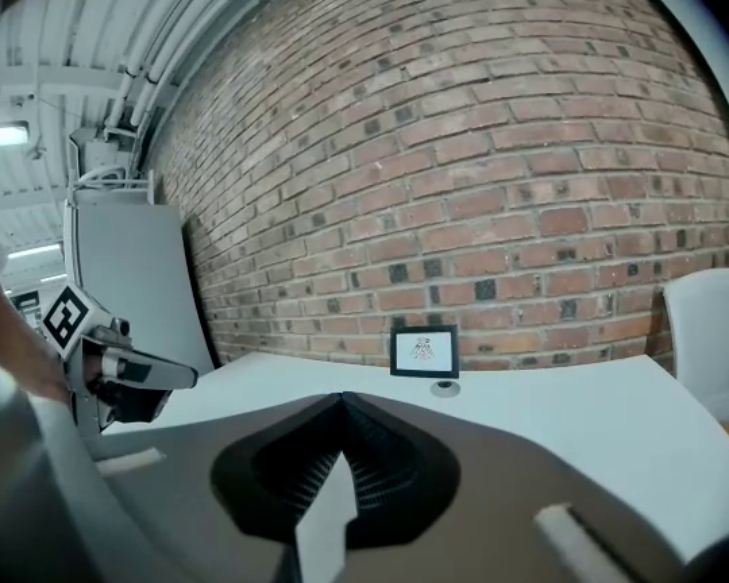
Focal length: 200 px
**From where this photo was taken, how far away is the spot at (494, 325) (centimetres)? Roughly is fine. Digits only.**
39

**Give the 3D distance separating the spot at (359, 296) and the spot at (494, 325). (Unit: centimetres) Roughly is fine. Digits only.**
32

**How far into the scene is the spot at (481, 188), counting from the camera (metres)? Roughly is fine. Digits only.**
0.35

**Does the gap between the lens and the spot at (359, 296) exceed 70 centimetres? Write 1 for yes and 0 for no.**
0

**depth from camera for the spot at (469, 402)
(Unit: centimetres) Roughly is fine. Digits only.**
32

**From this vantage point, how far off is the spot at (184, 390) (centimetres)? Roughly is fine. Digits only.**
45

